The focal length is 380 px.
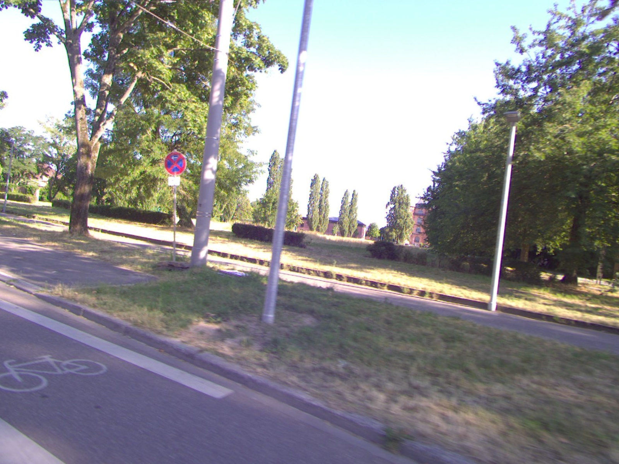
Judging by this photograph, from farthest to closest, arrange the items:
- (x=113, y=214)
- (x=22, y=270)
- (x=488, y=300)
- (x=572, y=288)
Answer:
(x=113, y=214)
(x=572, y=288)
(x=488, y=300)
(x=22, y=270)

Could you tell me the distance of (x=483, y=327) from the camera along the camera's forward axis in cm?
699

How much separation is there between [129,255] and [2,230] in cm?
775

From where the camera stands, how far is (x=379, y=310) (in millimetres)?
7445

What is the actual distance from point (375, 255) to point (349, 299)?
1065cm

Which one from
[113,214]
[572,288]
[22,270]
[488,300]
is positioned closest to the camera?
[22,270]

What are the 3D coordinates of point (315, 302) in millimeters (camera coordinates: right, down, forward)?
(117, 1335, 7509)

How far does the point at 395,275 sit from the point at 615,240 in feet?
25.1

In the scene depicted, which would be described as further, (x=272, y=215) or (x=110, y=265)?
(x=272, y=215)

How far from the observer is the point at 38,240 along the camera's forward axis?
13.2 meters

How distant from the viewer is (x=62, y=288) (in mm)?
6646

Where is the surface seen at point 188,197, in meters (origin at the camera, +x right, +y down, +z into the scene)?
(-7.81, -2.10, 24.55)

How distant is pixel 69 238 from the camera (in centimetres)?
1382

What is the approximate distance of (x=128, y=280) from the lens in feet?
28.1

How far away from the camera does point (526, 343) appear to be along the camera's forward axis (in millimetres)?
6018

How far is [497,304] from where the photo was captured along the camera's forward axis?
945 cm

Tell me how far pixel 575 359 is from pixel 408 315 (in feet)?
8.62

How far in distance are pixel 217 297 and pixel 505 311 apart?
22.7 feet

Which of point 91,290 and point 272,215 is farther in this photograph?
point 272,215

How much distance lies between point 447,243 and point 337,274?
23636 millimetres

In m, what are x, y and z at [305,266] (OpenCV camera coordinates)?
(-0.15, 1.13, 12.67)

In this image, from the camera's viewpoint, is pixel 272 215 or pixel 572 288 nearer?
pixel 572 288

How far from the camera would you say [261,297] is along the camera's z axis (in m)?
7.35
